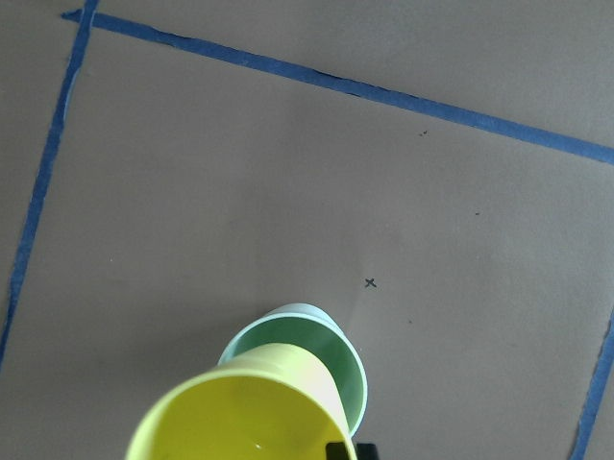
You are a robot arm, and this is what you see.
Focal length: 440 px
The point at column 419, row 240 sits 30 cm from the camera.
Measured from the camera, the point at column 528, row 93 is 29 cm away.
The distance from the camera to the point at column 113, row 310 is 31 cm.
